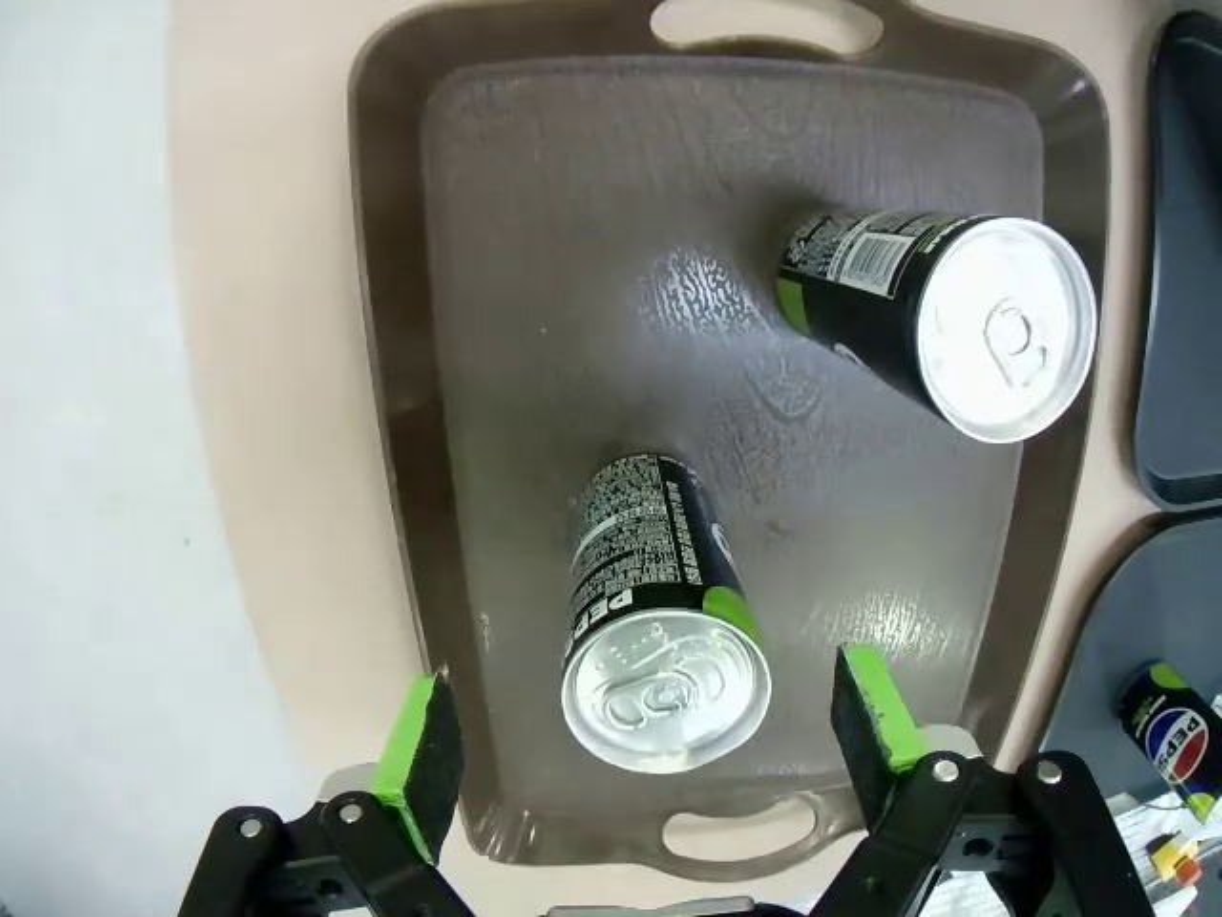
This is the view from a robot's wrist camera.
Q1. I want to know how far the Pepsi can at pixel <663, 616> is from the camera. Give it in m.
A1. 0.155m.

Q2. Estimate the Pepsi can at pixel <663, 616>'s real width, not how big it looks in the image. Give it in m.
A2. 0.048m.

